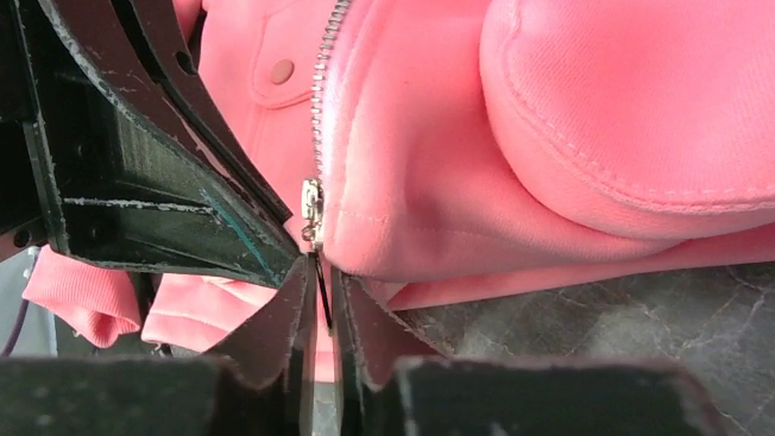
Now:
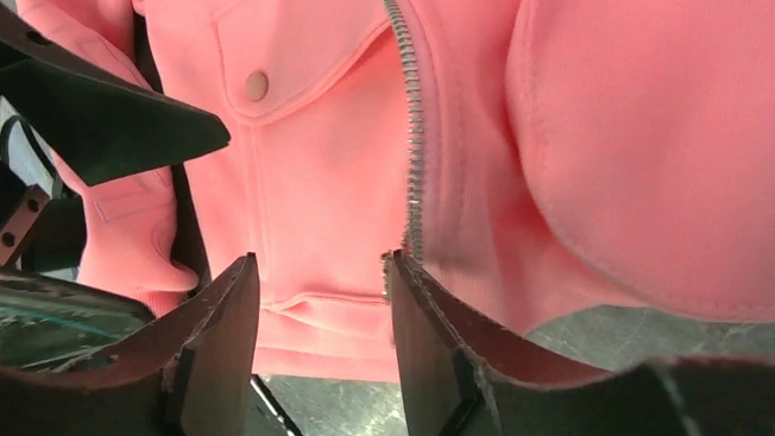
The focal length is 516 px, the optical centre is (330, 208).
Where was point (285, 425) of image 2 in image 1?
hidden
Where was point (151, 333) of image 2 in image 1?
on the gripper
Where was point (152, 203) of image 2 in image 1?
hidden
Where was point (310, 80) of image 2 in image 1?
hidden
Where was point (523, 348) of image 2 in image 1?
on the gripper
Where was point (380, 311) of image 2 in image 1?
hidden
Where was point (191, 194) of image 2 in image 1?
hidden
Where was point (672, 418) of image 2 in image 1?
on the gripper
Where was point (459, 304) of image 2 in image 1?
on the gripper
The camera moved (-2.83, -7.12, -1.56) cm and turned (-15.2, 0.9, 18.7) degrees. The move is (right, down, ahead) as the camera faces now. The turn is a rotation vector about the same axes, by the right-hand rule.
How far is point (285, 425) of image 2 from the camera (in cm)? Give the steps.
Match in image 1: hidden, so can't triangulate
Depth ≈ 31.5 cm
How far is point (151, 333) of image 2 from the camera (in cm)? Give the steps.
Match in image 1: it moves with the camera, so can't triangulate
Depth ≈ 9.0 cm
